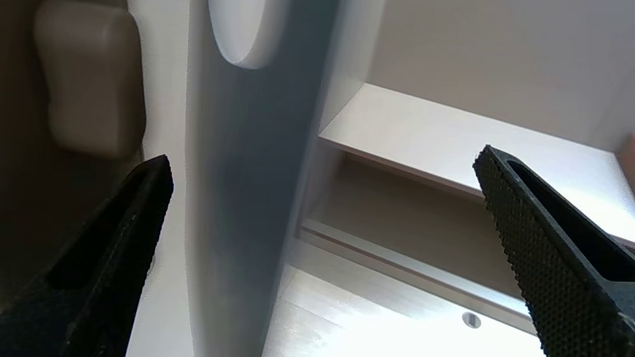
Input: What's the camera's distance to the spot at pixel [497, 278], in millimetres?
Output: That's 1199 millimetres.
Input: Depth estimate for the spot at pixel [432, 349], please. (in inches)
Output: The camera is 42.9 inches from the spot at pixel [432, 349].
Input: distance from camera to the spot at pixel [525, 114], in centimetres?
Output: That's 120.7 centimetres.
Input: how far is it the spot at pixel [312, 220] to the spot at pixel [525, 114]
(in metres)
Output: I get 0.703 metres.
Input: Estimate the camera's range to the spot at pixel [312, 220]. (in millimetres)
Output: It's about 1309 millimetres away.
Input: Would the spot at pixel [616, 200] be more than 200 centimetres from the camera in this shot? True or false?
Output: False
